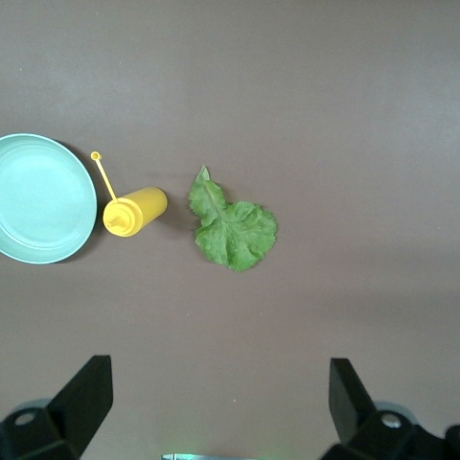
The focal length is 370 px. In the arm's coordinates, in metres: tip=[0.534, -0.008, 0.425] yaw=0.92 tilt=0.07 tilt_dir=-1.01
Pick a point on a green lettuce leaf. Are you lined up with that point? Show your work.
Green lettuce leaf: at (237, 234)
Going straight down, the gripper lands at: (245, 222)
Gap right in the picture ≈ -0.014 m
Gap up in the picture ≈ -0.018 m
Picture right, in the arm's axes = (cos(yaw), sin(yaw)) = (cos(0.92), sin(0.92)) = (0.606, 0.796)
Picture up, in the arm's axes = (-sin(yaw), cos(yaw)) = (-0.796, 0.606)
Move = gap right × picture right + gap up × picture up = -0.014 × (0.606, 0.796) + (-0.018) × (-0.796, 0.606) = (0.006, -0.022) m
New position = tip + move = (0.534, -0.008) + (0.006, -0.022) = (0.540, -0.030) m
Distance to move = √(0.006² + (-0.022)²) = 0.023 m
Lined up (within 0.02 m)? 0.023 ≥ 0.02, so no
